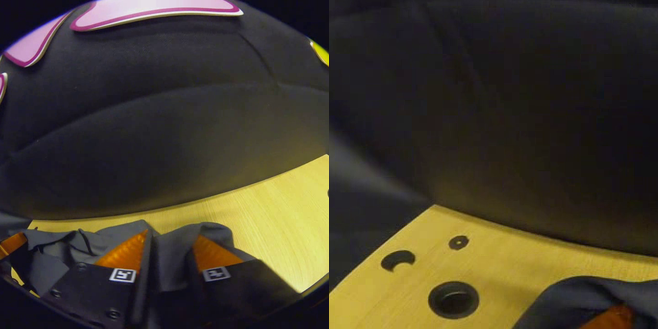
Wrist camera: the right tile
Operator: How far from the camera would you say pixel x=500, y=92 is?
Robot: I'd say 19.1 centimetres.
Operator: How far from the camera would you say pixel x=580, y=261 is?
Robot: I'd say 29.4 centimetres.
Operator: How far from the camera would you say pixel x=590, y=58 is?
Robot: I'd say 14.1 centimetres.
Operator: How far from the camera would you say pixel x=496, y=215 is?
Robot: I'd say 32.1 centimetres.
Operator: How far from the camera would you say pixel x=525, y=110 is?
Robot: I'd say 19.1 centimetres.
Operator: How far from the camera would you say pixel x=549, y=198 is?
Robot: I'd say 25.0 centimetres.
